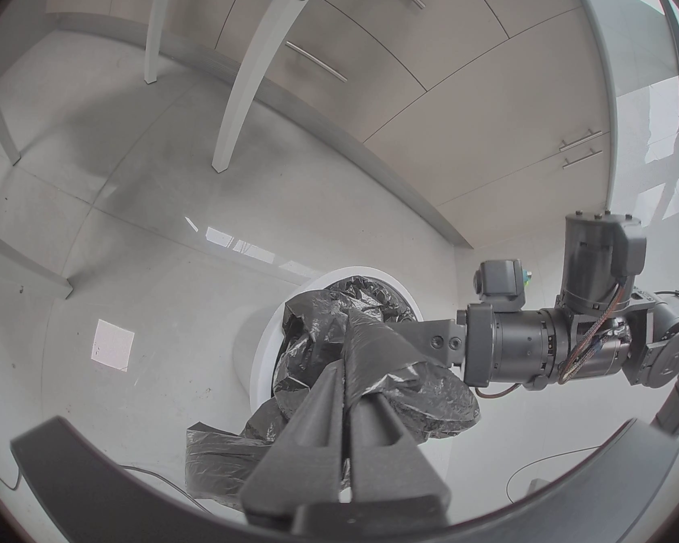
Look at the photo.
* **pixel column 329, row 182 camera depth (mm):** 565
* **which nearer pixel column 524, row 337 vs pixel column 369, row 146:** pixel column 524, row 337
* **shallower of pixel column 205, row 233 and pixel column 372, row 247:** pixel column 205, row 233
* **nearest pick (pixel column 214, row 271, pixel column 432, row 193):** pixel column 214, row 271
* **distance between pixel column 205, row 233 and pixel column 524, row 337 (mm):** 455
